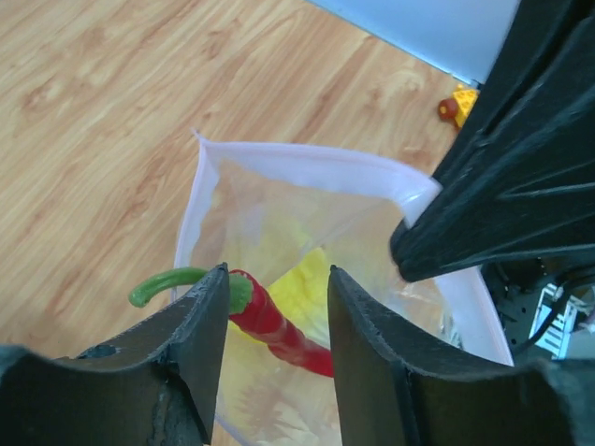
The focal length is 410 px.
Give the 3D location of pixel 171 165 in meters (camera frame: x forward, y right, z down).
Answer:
(0.473, -0.149, -0.067)

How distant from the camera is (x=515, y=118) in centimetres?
11.2

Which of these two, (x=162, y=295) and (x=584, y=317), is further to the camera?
(x=584, y=317)

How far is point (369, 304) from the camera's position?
0.106 meters

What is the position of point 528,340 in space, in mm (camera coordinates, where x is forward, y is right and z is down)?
(454, 256, 131)

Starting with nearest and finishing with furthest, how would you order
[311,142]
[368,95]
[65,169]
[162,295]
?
1. [162,295]
2. [65,169]
3. [311,142]
4. [368,95]

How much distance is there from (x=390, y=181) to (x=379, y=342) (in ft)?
0.202

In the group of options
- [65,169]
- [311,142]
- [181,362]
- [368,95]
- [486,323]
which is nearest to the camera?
[181,362]

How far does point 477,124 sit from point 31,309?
43.1 cm

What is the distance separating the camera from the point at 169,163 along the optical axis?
1.553ft

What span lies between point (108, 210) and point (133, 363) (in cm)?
42.0

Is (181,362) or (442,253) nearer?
(181,362)

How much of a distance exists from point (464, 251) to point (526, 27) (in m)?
0.066

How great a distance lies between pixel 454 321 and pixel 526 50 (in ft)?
0.292

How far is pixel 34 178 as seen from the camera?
1.443ft

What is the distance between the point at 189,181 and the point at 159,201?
41 millimetres

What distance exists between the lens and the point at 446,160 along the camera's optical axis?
4.98 inches

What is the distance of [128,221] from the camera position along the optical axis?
0.439 m

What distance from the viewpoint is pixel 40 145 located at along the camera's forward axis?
1.497ft

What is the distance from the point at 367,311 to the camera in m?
0.100

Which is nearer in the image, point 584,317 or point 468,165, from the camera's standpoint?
point 468,165

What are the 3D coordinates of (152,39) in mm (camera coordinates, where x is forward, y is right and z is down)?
(541, -197, -249)

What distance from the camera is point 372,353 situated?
7.8 centimetres
